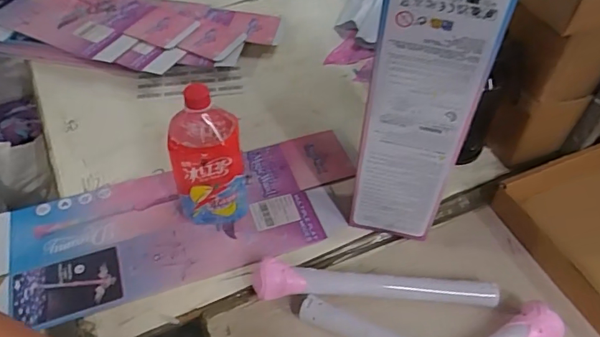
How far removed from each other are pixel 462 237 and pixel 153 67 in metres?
0.630

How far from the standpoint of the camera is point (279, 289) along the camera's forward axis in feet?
2.003

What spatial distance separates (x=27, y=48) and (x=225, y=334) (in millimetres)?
734

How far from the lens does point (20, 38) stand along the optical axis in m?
0.966

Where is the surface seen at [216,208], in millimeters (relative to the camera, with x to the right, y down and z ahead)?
(-114, 55, 661)

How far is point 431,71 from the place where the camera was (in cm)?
47.9

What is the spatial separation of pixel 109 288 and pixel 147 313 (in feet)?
0.218

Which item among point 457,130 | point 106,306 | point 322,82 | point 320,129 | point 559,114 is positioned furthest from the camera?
point 322,82

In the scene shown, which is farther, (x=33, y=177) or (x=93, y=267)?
(x=33, y=177)

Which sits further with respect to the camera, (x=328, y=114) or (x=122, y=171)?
(x=328, y=114)

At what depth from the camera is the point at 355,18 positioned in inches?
41.02

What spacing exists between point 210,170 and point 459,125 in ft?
0.987

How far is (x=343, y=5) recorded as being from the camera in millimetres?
1109

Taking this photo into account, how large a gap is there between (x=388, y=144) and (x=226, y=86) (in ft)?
1.490

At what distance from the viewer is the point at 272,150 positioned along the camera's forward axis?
79.6 centimetres

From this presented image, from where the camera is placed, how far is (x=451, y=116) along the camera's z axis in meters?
0.513

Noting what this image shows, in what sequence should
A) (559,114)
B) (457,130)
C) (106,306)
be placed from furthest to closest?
(559,114) > (106,306) > (457,130)

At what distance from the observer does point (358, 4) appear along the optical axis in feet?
3.486

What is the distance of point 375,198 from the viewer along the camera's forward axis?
644 mm

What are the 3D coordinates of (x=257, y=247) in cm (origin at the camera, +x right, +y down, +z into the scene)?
(-6.0, 11.1, 67.6)

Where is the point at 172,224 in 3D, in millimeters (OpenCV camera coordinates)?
(-184, 80, 696)

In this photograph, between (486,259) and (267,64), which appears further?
(267,64)

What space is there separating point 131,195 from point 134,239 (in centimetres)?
8.3
